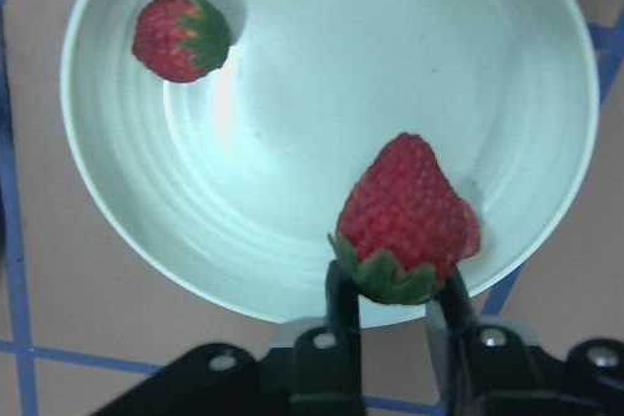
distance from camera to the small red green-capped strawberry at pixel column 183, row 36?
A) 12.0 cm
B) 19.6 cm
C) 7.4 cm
B
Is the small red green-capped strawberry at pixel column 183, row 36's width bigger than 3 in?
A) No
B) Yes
A
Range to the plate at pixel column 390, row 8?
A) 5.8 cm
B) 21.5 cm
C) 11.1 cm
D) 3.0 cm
B
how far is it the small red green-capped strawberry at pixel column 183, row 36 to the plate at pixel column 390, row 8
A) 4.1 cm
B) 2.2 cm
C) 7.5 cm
C
